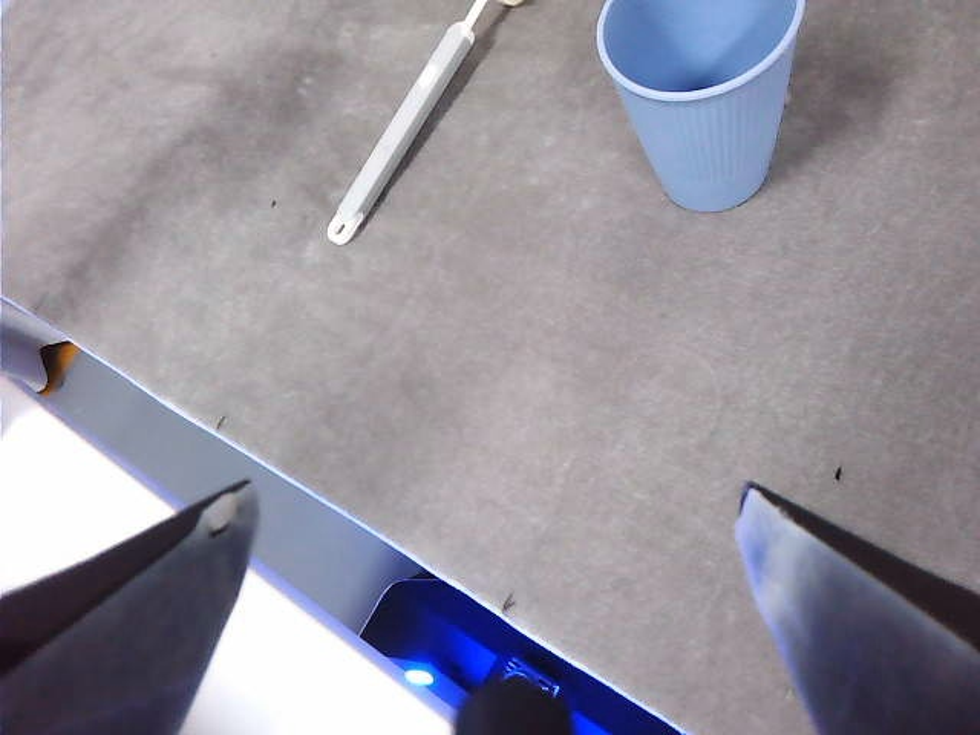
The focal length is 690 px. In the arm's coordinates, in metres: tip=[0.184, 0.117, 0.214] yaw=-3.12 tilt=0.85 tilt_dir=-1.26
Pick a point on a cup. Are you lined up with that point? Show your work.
Cup: at (705, 101)
Where the gripper would land if lowered vertically: (636, 607)
Gap right in the image ≈ 0.053 m
Gap up in the image ≈ 0.176 m
Image right, in the arm's axes = (cos(yaw), sin(yaw)) = (cos(-3.12), sin(-3.12)) = (-1.000, -0.022)
Image up, in the arm's axes = (-sin(yaw), cos(yaw)) = (0.022, -1.000)
Move = gap right × image right + gap up × image up = 0.053 × (-1.000, -0.022) + 0.176 × (0.022, -1.000) = (-0.049, -0.177) m
Goal = tip + move = (0.184, 0.117) + (-0.049, -0.177) = (0.135, -0.060) m
Length of the move = √((-0.049)² + (-0.177)²) = 0.184 m
Lined up (within 0.02 m)? 0.184 ≥ 0.02, so no
